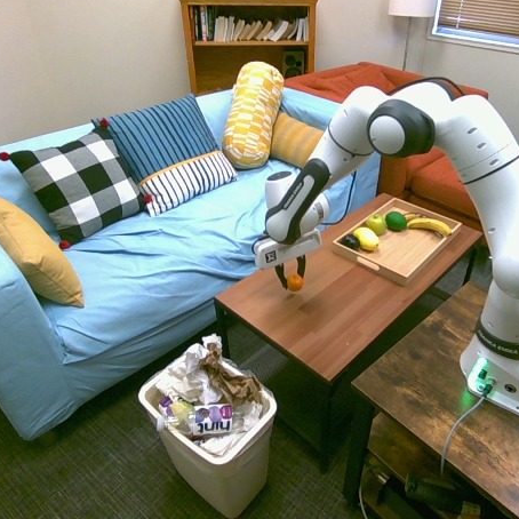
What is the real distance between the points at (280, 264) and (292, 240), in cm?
21.6
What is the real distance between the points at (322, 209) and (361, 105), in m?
0.312
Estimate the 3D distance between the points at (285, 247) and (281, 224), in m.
0.204
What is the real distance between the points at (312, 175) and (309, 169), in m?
0.014
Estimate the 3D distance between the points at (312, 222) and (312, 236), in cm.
18.3
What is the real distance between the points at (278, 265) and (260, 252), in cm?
8.3
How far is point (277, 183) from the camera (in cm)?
113.3
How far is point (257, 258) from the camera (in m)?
1.225
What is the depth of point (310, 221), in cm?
108.7
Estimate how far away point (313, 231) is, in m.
1.261
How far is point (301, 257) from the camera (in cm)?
129.8
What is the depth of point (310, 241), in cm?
128.1
